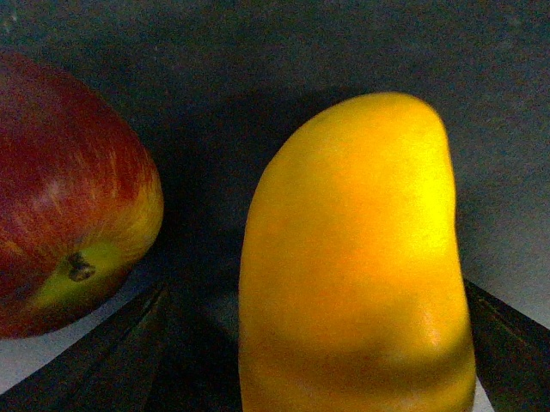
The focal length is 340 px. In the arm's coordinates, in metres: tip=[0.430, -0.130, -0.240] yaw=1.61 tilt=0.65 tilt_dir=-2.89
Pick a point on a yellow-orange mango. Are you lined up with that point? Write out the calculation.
Yellow-orange mango: pixel (357, 257)
Spot straight below the gripper: (302, 286)
Error right in the picture ≈ 0.013 m
Error up in the picture ≈ 0.009 m
Picture right, in the arm's axes = (cos(yaw), sin(yaw)) = (cos(1.61), sin(1.61)) = (-0.039, 0.999)
Picture up, in the arm's axes = (-sin(yaw), cos(yaw)) = (-0.999, -0.039)
Move = error right × picture right + error up × picture up = 0.013 × (-0.039, 0.999) + 0.009 × (-0.999, -0.039) = (-0.009, 0.013) m
Target = tip + move = (0.430, -0.130) + (-0.009, 0.013) = (0.421, -0.117) m
Length of the move = √((-0.009)² + 0.013²) = 0.016 m
Lined up (within 0.02 m)? 0.016 < 0.02, so yes
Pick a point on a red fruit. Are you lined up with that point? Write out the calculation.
Red fruit: pixel (69, 197)
Spot straight below the gripper: (302, 286)
Error right in the picture ≈ -0.051 m
Error up in the picture ≈ 0.021 m
Picture right, in the arm's axes = (cos(yaw), sin(yaw)) = (cos(1.61), sin(1.61)) = (-0.039, 0.999)
Picture up, in the arm's axes = (-sin(yaw), cos(yaw)) = (-0.999, -0.039)
Move = error right × picture right + error up × picture up = -0.051 × (-0.039, 0.999) + 0.021 × (-0.999, -0.039) = (-0.019, -0.052) m
Target = tip + move = (0.430, -0.130) + (-0.019, -0.052) = (0.411, -0.182) m
Length of the move = √((-0.019)² + (-0.052)²) = 0.055 m
Lined up (within 0.02 m)? 0.055 ≥ 0.02, so no
